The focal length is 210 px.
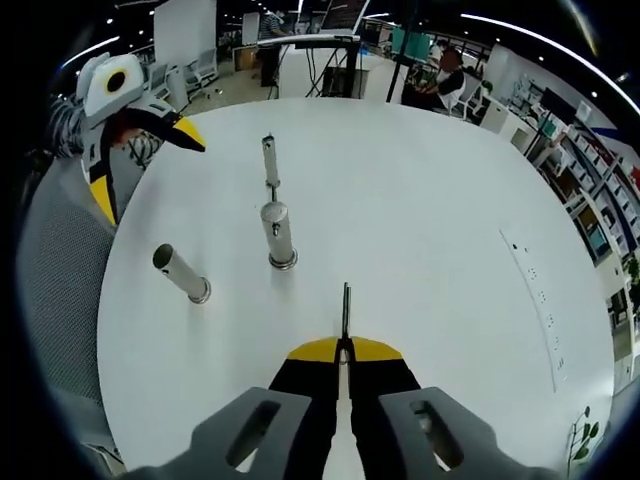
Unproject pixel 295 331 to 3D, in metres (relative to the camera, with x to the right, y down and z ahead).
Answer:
(-0.030, 0.070, 0.160)

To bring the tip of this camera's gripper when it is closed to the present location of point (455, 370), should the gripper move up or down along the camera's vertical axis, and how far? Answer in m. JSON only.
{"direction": "down", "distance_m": 0.057}

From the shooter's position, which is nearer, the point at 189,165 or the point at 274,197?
the point at 274,197

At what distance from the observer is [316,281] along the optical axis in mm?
186

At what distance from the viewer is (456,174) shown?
0.32m

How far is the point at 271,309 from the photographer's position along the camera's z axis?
0.17 m

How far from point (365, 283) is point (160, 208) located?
27.3cm

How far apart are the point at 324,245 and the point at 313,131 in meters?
0.23

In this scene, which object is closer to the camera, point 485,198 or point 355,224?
point 355,224

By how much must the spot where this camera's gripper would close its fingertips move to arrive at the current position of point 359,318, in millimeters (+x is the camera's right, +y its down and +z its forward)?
(19, 1, 47)

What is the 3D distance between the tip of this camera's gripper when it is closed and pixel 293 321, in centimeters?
5.3

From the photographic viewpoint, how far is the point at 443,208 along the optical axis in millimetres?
261

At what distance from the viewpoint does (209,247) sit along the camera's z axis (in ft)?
0.63

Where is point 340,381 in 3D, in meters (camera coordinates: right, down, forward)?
(0.006, 0.107, 0.140)

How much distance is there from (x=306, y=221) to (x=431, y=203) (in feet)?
0.56

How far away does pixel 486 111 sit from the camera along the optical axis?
2.06 m

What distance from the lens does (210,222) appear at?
8.16 inches

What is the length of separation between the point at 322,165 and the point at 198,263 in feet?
0.66

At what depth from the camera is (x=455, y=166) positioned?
0.34 metres

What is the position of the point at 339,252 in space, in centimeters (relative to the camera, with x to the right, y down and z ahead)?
(0.7, 0.8, 20.6)

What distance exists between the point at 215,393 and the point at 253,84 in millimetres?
4038

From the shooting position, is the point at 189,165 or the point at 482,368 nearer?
the point at 482,368

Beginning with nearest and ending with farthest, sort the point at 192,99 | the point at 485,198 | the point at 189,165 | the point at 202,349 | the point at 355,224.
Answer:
the point at 202,349 < the point at 355,224 < the point at 189,165 < the point at 485,198 < the point at 192,99

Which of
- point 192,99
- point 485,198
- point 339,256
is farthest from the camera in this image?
point 192,99

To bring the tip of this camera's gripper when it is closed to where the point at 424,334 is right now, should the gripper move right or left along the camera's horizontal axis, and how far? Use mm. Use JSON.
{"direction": "right", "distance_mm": 79}

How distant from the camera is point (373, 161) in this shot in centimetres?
29.8

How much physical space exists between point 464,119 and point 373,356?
8.659 feet
